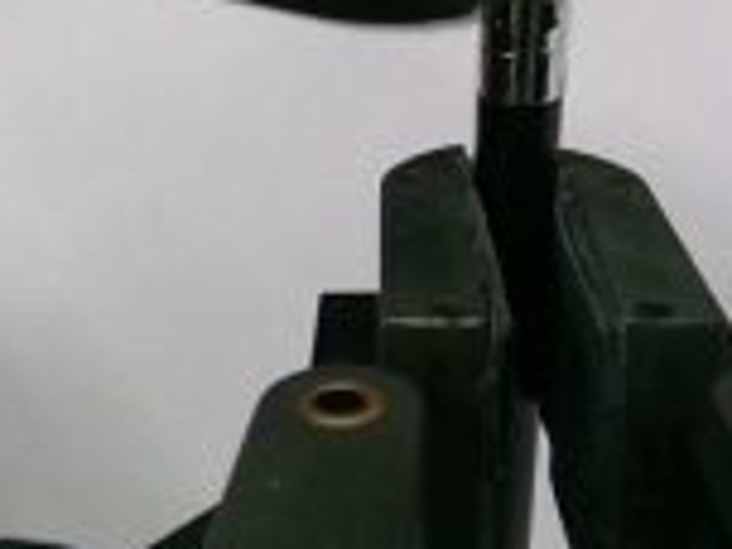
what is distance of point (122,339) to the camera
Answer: Maybe 279 millimetres.
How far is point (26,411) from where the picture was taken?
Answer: Its depth is about 266 millimetres.
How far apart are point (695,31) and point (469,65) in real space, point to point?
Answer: 78 millimetres
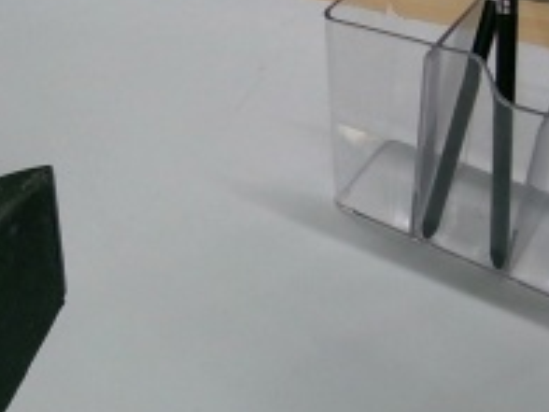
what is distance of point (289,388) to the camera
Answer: Maybe 231 millimetres.
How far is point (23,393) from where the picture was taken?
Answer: Its depth is about 238 millimetres.
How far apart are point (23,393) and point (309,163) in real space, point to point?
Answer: 169 millimetres
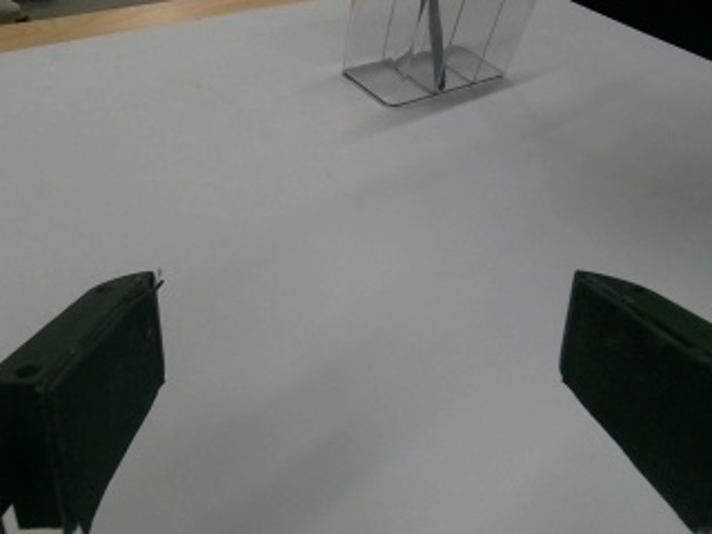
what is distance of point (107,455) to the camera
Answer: Maybe 69 millimetres.
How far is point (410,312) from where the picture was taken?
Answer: Its depth is about 215 millimetres.
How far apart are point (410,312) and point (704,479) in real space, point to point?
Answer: 147 millimetres
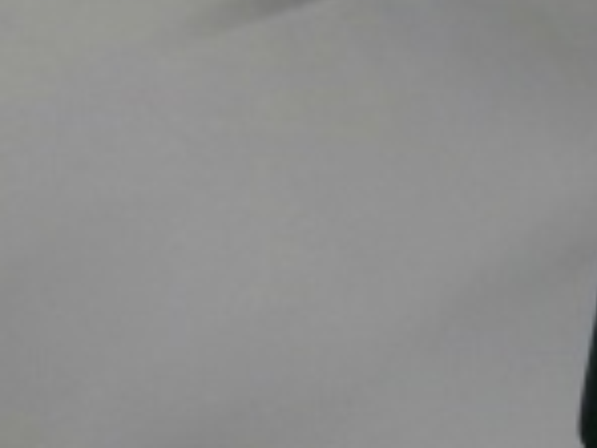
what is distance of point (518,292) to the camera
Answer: Maybe 248 millimetres.
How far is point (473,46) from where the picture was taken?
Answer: Its depth is about 335 millimetres.
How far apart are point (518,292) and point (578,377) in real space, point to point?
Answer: 28 millimetres
